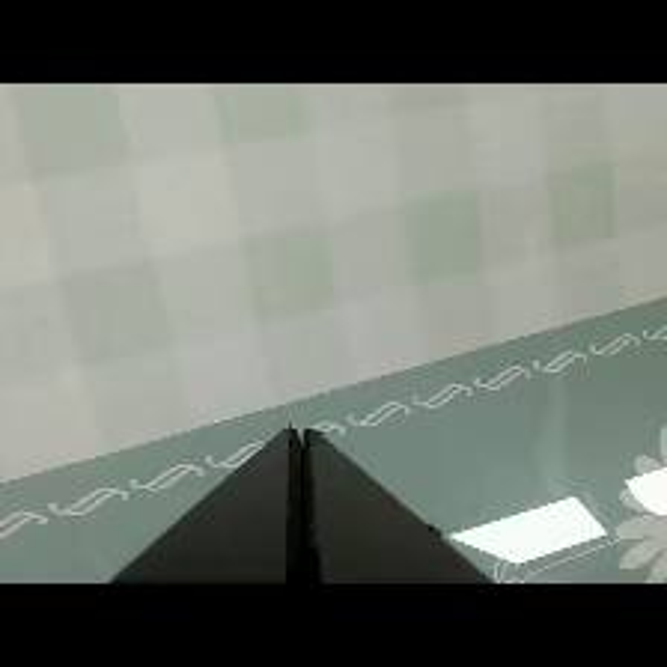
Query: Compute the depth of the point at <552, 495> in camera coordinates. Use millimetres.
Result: 387
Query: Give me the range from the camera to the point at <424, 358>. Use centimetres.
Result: 35.0
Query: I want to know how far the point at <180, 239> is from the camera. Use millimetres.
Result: 303
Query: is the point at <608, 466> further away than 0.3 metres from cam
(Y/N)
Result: Y
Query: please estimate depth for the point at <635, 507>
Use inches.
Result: 16.0
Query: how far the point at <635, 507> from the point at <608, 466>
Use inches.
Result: 1.3
